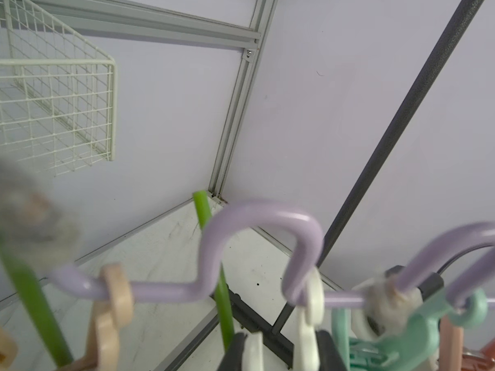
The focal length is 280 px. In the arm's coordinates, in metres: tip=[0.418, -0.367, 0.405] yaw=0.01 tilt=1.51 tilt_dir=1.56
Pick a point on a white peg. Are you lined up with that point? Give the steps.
White peg: at (306, 323)
Spot straight below the gripper: (283, 347)
Error right in the picture ~ 0.002 m
Error up in the picture ~ -0.001 m
Picture right, in the arm's axes = (cos(yaw), sin(yaw)) = (cos(0.01), sin(0.01)) = (1.000, 0.010)
Picture up, in the arm's axes = (-sin(yaw), cos(yaw)) = (-0.010, 1.000)
Move = error right * picture right + error up * picture up = 0.002 * (1.000, 0.010) + (-0.001) * (-0.010, 1.000) = (0.002, -0.001) m
Target = tip + move = (0.418, -0.367) + (0.002, -0.001) = (0.420, -0.368) m
Length of the move = sqrt(0.002**2 + (-0.001)**2) = 0.002 m
Lined up (within 0.02 m)? 0.002 < 0.02, so yes
